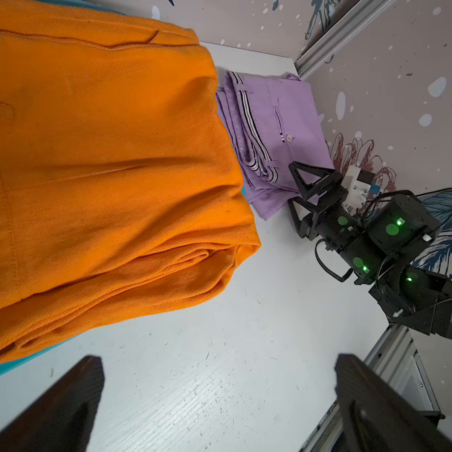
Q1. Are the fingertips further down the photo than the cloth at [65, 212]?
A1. Yes

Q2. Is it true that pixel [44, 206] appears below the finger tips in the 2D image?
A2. No

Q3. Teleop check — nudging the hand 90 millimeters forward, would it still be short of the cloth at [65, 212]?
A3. Yes

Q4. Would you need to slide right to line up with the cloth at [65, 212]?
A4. No

